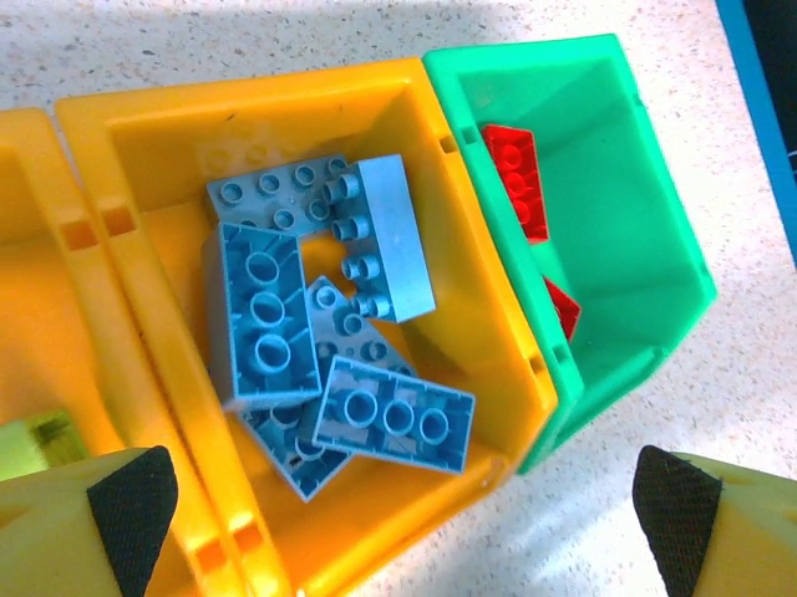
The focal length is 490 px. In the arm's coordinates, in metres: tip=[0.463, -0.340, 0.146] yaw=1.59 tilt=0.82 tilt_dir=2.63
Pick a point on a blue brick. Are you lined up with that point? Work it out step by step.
Blue brick: pixel (377, 413)
Going straight down, the gripper lands at: (271, 437)
Offset right in the picture ~ 0.032 m
Offset up in the picture ~ 0.009 m
Picture right, in the arm's axes = (cos(yaw), sin(yaw)) = (cos(1.59), sin(1.59)) = (-0.019, 1.000)
Picture up, in the arm's axes = (-sin(yaw), cos(yaw)) = (-1.000, -0.019)
Move = offset right * picture right + offset up * picture up = 0.032 * (-0.019, 1.000) + 0.009 * (-1.000, -0.019) = (-0.010, 0.032) m
New position = tip + move = (0.463, -0.340) + (-0.010, 0.032) = (0.453, -0.308) m
Distance to move = sqrt((-0.010)**2 + 0.032**2) = 0.034 m
Lined up (within 0.02 m)? 0.034 >= 0.02, so no
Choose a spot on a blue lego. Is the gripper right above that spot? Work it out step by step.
Blue lego: pixel (264, 366)
Going straight down, the gripper lands at: (271, 437)
Offset right in the picture ~ -0.012 m
Offset up in the picture ~ 0.025 m
Picture right, in the arm's axes = (cos(yaw), sin(yaw)) = (cos(1.59), sin(1.59)) = (-0.019, 1.000)
Picture up, in the arm's axes = (-sin(yaw), cos(yaw)) = (-1.000, -0.019)
Move = offset right * picture right + offset up * picture up = -0.012 * (-0.019, 1.000) + 0.025 * (-1.000, -0.019) = (-0.025, -0.012) m
New position = tip + move = (0.463, -0.340) + (-0.025, -0.012) = (0.438, -0.352) m
Distance to move = sqrt((-0.025)**2 + (-0.012)**2) = 0.028 m
Lined up (within 0.02 m)? 0.028 >= 0.02, so no
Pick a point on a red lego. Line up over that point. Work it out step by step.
Red lego: pixel (511, 146)
Going straight down, the gripper lands at: (271, 437)
Offset right in the picture ~ 0.119 m
Offset up in the picture ~ 0.152 m
Picture right, in the arm's axes = (cos(yaw), sin(yaw)) = (cos(1.59), sin(1.59)) = (-0.019, 1.000)
Picture up, in the arm's axes = (-sin(yaw), cos(yaw)) = (-1.000, -0.019)
Move = offset right * picture right + offset up * picture up = 0.119 * (-0.019, 1.000) + 0.152 * (-1.000, -0.019) = (-0.154, 0.116) m
New position = tip + move = (0.463, -0.340) + (-0.154, 0.116) = (0.309, -0.224) m
Distance to move = sqrt((-0.154)**2 + 0.116**2) = 0.193 m
Lined up to begin with (within 0.02 m)? 0.193 >= 0.02, so no
